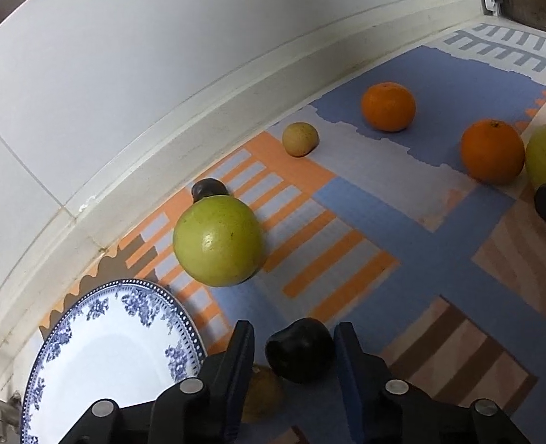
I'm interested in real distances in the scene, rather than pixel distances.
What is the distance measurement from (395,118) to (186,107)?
0.183 m

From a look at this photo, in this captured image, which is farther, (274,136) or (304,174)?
(274,136)

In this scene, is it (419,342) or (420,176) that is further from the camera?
(420,176)

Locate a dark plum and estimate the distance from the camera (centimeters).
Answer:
(299, 349), 10.8 centimeters

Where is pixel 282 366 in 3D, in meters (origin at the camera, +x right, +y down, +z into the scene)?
(0.003, 0.057, 0.109)

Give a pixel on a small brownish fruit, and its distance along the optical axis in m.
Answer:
(262, 394), 0.103 m

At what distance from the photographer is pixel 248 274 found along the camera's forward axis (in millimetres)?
160

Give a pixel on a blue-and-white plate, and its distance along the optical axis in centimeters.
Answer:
(100, 362), 16.7 centimeters

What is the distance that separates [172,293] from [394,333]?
0.452 ft

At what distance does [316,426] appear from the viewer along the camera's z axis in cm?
10.1

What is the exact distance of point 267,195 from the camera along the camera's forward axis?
0.691 ft

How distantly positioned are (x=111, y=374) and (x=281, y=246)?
0.139 m

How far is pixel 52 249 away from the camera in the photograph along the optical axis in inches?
9.33

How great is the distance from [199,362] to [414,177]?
0.159 metres

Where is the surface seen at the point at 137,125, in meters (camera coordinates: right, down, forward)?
(-0.124, -0.090, 0.247)

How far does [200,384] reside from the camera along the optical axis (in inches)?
2.91

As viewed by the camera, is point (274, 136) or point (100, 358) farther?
point (274, 136)

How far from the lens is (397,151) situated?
0.190 meters

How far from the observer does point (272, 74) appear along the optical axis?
27.2cm

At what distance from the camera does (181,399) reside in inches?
2.66
